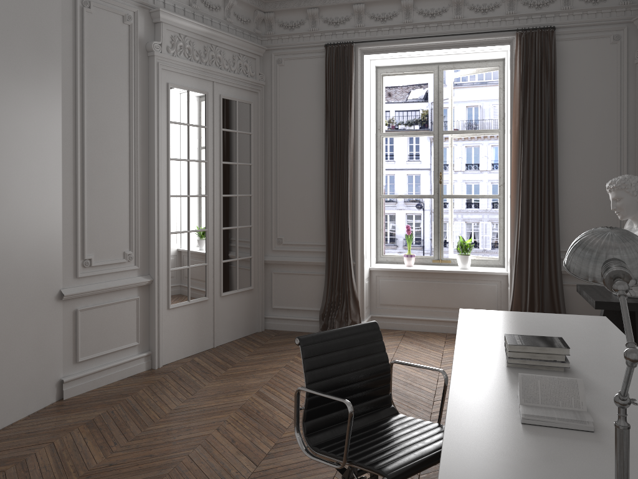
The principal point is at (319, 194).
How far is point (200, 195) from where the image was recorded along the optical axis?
528cm

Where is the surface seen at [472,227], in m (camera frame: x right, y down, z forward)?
(2.51, 0.53, 9.02)

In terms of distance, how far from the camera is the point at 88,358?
429cm

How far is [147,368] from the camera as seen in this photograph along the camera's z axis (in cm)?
477

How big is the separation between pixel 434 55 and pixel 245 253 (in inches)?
117

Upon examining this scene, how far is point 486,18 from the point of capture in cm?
551

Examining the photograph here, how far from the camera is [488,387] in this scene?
2226mm

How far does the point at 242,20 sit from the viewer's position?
585 cm

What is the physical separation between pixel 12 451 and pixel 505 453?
297 centimetres

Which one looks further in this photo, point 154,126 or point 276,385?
point 154,126

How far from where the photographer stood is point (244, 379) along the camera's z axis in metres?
4.53

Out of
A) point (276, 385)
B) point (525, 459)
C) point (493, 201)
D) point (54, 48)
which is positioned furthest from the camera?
point (493, 201)

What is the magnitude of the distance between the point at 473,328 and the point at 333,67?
3.52 metres

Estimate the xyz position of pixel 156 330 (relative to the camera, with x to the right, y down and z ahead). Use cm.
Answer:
(-142, 118, 479)

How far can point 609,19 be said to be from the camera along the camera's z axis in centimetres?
523

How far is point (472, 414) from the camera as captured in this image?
196 centimetres

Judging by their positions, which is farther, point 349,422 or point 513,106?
point 513,106

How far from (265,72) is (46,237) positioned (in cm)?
312

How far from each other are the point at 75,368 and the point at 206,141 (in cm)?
230

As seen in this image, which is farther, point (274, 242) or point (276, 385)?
point (274, 242)

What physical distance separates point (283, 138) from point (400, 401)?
10.4 feet

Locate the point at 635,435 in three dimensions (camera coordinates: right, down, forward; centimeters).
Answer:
(103, 78, 179)

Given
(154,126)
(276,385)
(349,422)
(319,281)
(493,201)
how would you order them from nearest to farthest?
(349,422)
(276,385)
(154,126)
(319,281)
(493,201)
